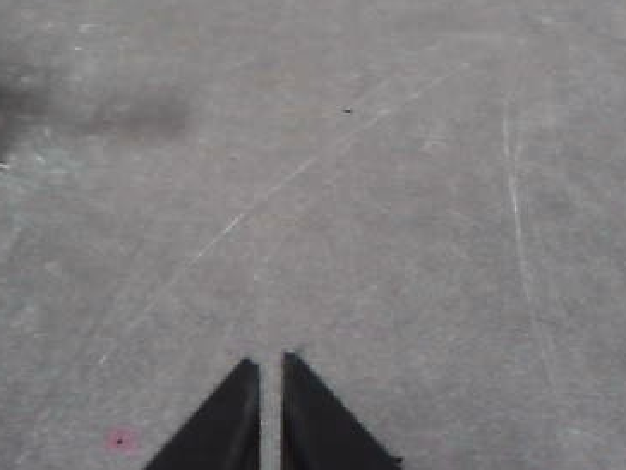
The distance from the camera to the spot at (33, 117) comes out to 16 inches.
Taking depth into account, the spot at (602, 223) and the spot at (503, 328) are 4 inches apart.
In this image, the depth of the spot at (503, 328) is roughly 12 inches.
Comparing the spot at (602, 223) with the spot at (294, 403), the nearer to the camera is the spot at (294, 403).
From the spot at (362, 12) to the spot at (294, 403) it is 21 inches.
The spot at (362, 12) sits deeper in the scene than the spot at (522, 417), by 12 inches.
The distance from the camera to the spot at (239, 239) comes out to 14 inches.
